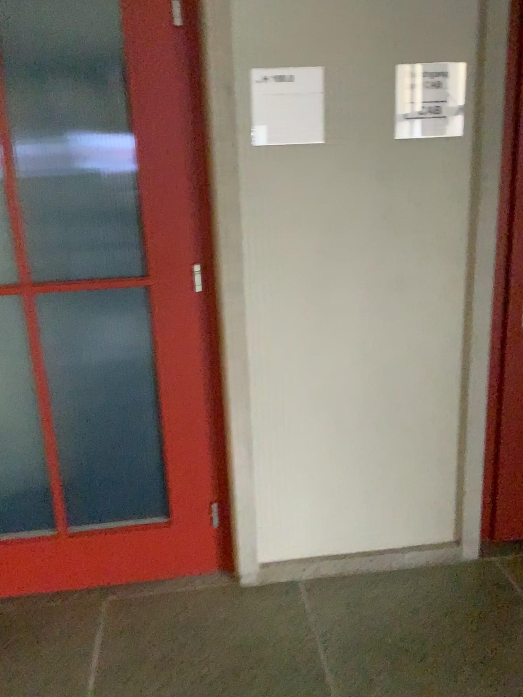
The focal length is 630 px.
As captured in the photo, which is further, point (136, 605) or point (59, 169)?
point (136, 605)

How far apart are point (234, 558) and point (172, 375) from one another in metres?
0.71

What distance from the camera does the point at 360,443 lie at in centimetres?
218

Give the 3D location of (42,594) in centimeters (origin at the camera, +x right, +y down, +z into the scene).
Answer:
(-78, 87, 224)

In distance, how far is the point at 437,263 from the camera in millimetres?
2031

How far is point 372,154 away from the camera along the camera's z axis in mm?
1905

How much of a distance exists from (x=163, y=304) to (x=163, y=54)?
0.75 m

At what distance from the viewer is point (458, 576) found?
7.38 feet

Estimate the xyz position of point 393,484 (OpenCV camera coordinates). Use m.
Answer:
(0.47, 0.48, 2.24)

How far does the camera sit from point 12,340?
2.81 m

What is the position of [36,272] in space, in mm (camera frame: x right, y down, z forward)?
(-727, -245, 2011)

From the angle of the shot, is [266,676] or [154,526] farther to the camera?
[154,526]

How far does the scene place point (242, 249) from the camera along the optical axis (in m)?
1.94

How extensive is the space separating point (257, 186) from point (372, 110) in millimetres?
412

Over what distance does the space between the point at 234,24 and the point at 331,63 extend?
0.30 m

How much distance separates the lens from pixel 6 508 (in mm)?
2489

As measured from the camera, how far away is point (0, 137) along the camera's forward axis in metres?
1.81

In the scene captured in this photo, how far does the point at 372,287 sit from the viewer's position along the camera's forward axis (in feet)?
6.65

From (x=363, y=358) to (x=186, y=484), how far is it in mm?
756

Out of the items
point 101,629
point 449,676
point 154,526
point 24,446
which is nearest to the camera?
point 449,676

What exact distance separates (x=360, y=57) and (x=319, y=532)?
1.57 metres

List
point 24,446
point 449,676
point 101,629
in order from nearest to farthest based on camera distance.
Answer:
point 449,676 < point 101,629 < point 24,446
